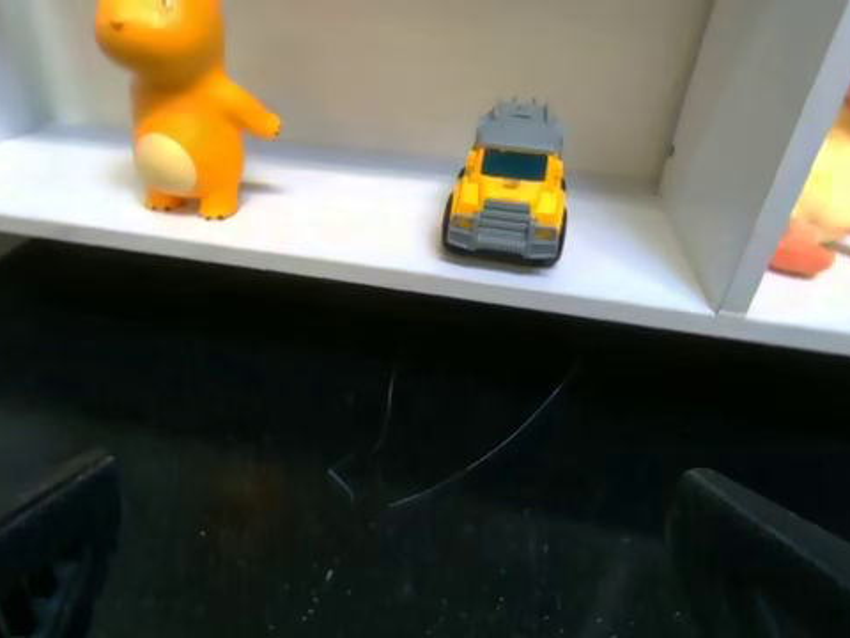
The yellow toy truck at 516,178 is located 23.3 cm from the end effector's fingertips.
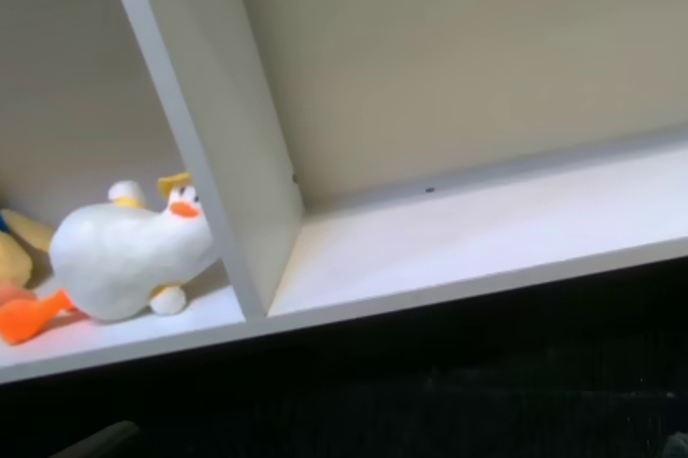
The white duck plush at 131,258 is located 29.3 cm from the end effector's fingertips.
